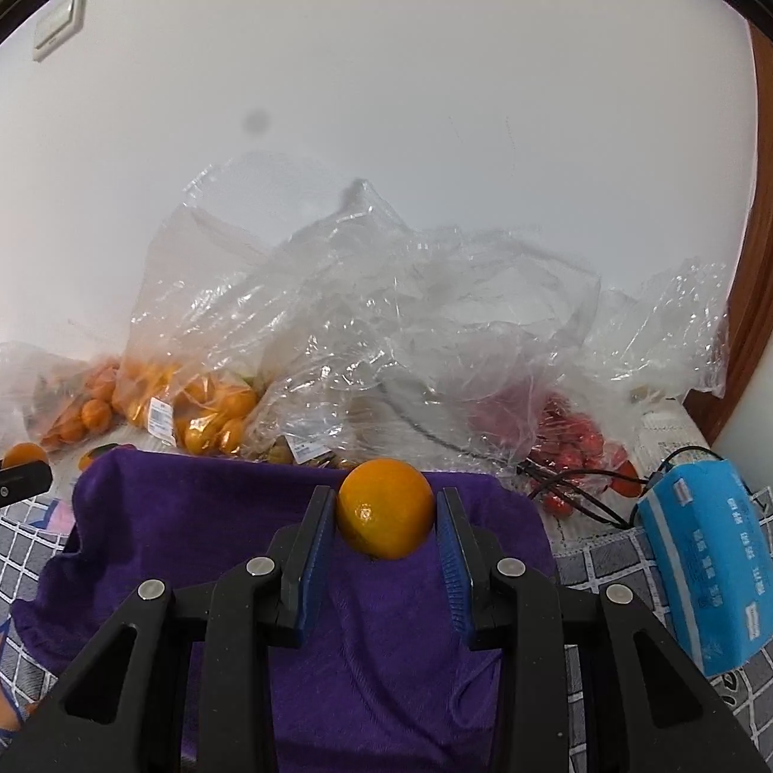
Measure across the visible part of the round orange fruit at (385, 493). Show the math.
True size ≈ 3.3 cm
Edges: (385, 458), (385, 559)
Size in the image = 559 - 458 = 101 px
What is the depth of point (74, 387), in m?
0.289
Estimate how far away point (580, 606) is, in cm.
6.4
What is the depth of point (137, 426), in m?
0.326
